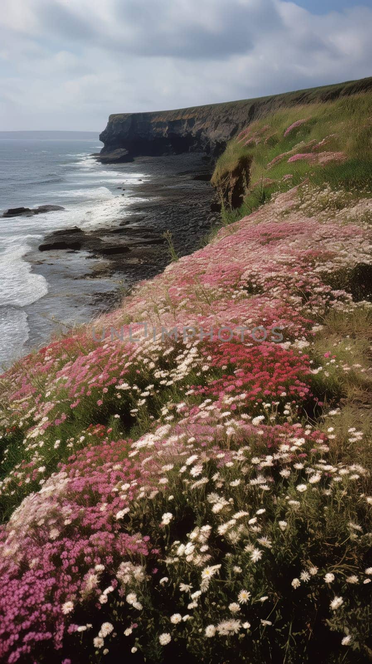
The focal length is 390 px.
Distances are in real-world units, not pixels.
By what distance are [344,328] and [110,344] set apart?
11.9 ft

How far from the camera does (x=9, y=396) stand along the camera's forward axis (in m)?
7.35

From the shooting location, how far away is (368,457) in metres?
3.13

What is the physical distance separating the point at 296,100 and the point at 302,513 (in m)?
51.8

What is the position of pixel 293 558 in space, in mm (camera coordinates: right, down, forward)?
(678, 1422, 2461)

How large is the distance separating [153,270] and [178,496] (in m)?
14.6

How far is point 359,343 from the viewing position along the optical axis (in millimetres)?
4879

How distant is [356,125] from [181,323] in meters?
12.3

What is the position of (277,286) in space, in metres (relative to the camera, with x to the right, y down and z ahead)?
(1.60, -0.79, 6.84)

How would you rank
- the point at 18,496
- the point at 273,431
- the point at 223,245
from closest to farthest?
1. the point at 273,431
2. the point at 18,496
3. the point at 223,245

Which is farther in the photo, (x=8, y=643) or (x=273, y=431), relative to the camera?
(x=273, y=431)

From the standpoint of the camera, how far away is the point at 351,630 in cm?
209

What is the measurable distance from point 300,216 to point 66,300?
913 cm

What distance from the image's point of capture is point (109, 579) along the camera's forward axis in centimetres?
274

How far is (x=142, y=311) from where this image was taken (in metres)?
7.68

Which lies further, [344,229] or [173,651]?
[344,229]

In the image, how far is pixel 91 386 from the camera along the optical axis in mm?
5418

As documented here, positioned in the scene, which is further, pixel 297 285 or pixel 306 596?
pixel 297 285

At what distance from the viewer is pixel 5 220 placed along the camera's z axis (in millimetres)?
31125

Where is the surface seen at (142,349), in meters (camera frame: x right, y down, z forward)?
(-0.63, 0.25, 5.66)

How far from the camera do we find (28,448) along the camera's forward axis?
5.14 meters

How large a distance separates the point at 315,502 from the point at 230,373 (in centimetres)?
218

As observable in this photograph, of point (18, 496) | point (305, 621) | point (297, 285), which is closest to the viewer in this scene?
point (305, 621)
